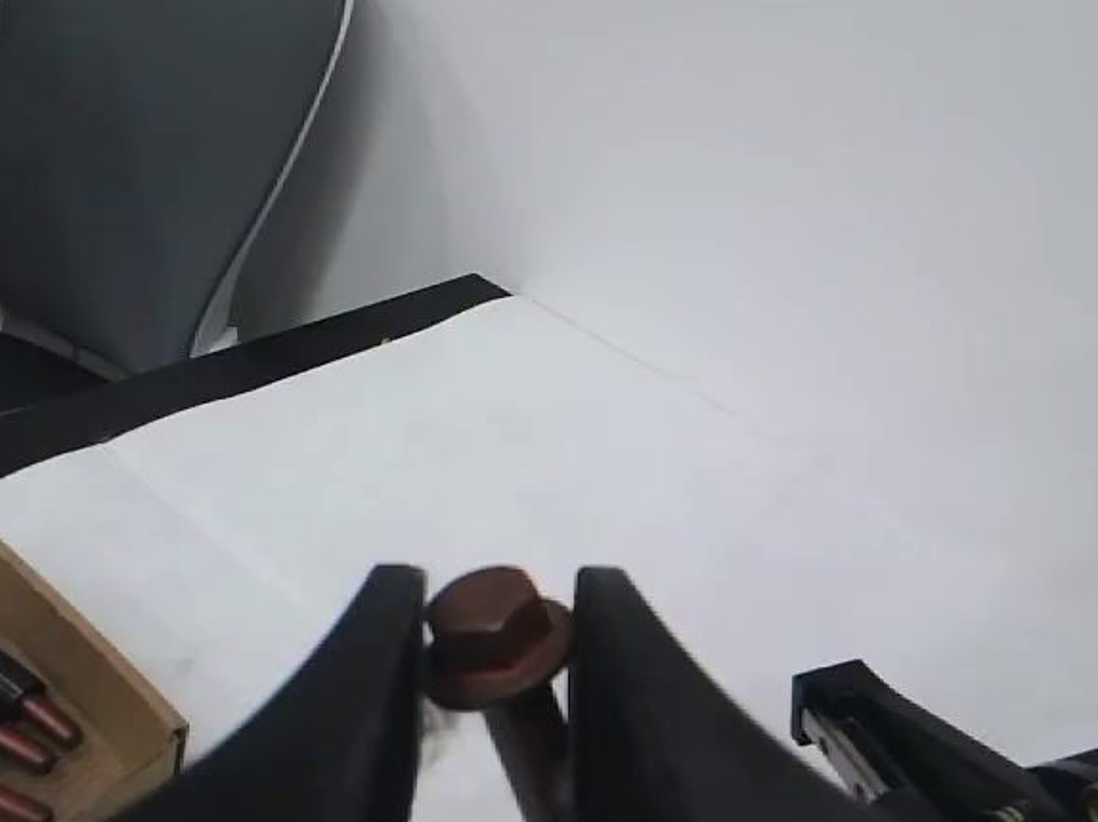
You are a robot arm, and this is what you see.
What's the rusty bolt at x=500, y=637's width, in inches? 0.6in
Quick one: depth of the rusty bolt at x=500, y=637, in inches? 4.1in
